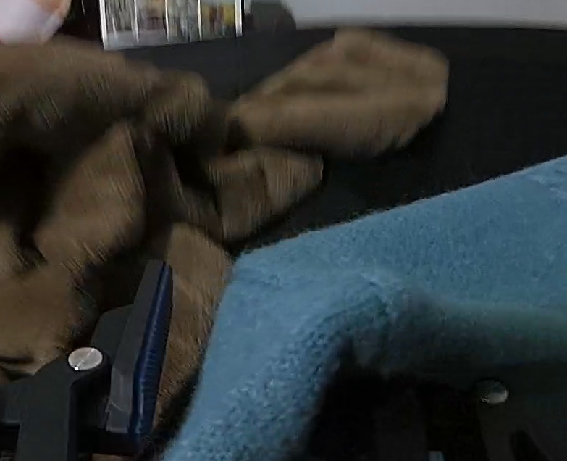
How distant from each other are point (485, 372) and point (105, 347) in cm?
7.4

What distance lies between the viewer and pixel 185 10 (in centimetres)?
72.3

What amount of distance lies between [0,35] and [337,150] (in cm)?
90.9

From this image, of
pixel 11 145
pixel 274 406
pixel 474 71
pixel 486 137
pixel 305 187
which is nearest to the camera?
pixel 274 406

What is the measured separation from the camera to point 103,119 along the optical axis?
0.608 feet

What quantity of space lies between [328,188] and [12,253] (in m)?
0.187

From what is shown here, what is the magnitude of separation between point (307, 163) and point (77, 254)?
0.151 metres

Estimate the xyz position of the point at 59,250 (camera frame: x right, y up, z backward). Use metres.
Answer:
(-0.092, -0.011, -0.169)

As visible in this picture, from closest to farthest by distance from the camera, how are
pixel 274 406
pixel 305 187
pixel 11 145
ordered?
1. pixel 274 406
2. pixel 11 145
3. pixel 305 187

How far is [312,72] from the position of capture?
334 mm

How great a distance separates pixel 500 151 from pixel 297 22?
2.659 feet

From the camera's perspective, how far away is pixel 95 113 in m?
0.181

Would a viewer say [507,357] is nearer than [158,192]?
Yes

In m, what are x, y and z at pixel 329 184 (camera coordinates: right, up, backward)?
(0.030, 0.029, -0.283)

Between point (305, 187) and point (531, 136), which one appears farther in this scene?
point (531, 136)

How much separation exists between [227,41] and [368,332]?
15.69 inches

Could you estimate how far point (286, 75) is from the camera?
33.3cm

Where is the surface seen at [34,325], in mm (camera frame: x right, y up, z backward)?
(-95, -41, -152)

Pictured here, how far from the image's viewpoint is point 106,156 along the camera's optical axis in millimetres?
190

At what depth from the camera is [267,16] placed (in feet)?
2.843

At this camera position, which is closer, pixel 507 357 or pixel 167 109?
pixel 507 357

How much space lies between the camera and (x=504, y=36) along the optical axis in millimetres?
432

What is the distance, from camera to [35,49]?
0.566ft
